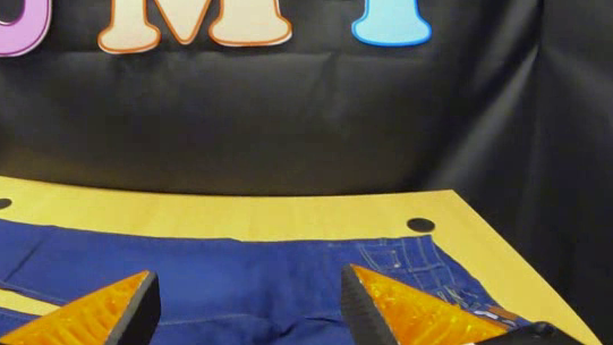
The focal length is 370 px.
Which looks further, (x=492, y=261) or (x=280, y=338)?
(x=492, y=261)

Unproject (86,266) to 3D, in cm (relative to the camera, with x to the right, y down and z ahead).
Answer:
(-30.6, 16.8, 44.2)

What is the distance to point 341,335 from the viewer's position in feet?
1.323

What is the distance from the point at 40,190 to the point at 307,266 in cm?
62.6

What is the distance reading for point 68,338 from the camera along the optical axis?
0.275 ft

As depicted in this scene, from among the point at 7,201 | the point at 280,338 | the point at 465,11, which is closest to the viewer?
the point at 280,338

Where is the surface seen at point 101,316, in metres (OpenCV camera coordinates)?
(-0.067, 0.060, 0.102)

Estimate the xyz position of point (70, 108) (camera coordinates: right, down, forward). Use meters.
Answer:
(-0.502, -0.140, 0.648)

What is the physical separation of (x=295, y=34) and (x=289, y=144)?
0.865 ft

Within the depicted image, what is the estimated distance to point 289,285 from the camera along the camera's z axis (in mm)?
484

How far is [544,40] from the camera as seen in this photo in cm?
74.7

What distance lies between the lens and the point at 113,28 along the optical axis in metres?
0.594

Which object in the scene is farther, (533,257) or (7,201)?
(533,257)

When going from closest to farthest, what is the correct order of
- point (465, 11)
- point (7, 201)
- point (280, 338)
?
point (280, 338)
point (7, 201)
point (465, 11)

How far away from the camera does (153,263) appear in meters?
0.482

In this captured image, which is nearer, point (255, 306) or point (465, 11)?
point (255, 306)

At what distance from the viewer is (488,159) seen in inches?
34.37

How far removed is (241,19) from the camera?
639 mm

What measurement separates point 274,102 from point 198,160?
21.8cm

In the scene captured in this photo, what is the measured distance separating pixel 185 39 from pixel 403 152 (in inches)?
22.21

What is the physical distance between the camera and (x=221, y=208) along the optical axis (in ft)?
2.355

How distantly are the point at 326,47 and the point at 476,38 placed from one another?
378 mm

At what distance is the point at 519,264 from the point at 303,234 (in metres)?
0.399
